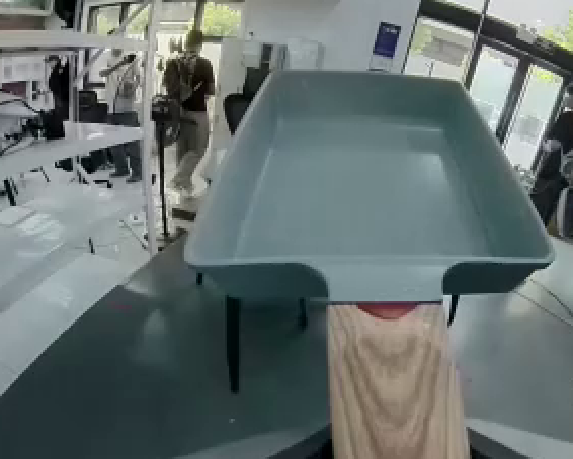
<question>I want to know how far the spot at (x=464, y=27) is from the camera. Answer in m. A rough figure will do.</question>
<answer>3.48 m</answer>
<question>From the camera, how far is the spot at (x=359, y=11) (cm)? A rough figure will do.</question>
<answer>372 cm</answer>
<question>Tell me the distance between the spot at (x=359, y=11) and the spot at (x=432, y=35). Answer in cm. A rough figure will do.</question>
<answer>108 cm</answer>
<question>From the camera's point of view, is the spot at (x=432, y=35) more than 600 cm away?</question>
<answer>no</answer>
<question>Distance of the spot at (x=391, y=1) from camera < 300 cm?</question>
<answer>no</answer>
